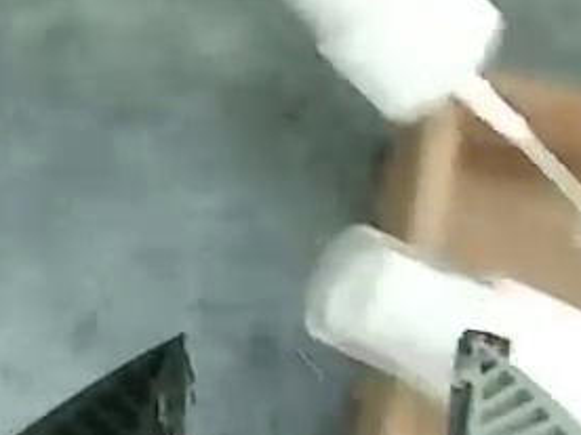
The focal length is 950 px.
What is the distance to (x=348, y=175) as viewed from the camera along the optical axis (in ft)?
0.609

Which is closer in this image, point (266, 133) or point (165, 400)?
point (165, 400)

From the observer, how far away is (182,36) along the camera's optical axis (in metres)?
0.184

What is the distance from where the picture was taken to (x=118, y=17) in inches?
7.19

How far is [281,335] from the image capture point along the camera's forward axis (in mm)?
184

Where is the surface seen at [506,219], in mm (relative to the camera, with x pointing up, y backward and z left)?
(0, -188, -41)

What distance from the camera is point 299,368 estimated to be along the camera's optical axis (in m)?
0.184

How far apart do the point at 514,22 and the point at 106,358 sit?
10.2 centimetres

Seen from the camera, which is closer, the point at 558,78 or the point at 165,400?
the point at 165,400

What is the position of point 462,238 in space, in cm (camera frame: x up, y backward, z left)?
(-0.4, -18.7, -3.3)

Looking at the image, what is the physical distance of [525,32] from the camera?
0.190m

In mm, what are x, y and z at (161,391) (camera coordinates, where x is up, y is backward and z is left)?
(-22, -121, 17)

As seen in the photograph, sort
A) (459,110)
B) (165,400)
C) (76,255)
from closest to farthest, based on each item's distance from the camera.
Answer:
(165,400) < (459,110) < (76,255)

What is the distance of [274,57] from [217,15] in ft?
0.045

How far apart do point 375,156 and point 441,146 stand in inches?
1.59

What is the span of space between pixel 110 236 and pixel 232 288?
26mm

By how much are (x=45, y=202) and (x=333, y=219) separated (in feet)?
0.183

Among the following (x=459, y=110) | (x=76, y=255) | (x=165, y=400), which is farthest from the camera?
(x=76, y=255)

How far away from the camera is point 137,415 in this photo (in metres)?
0.115

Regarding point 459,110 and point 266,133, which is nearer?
point 459,110

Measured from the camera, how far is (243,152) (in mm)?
184

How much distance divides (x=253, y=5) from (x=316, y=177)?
0.117 feet

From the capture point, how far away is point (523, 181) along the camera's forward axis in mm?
188
